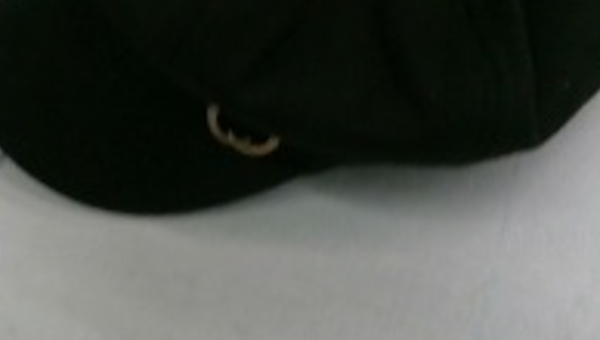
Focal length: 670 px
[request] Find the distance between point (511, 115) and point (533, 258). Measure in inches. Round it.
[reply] Roughly 2 inches.
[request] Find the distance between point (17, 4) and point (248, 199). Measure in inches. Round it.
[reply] Roughly 5 inches.
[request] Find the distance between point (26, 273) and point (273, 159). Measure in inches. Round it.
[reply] Roughly 3 inches.
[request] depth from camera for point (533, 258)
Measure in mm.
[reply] Maybe 216 millimetres.
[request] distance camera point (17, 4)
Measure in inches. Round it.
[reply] I'd say 10 inches.
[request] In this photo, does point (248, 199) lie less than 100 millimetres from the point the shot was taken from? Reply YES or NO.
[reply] NO
